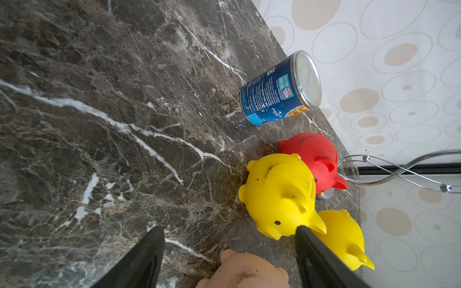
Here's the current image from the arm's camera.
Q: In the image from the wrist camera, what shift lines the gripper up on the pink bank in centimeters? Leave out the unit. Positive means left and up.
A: -1.7, -11.0
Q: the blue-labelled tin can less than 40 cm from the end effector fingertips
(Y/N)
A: Y
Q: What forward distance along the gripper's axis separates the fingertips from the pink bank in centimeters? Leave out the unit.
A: 3.6
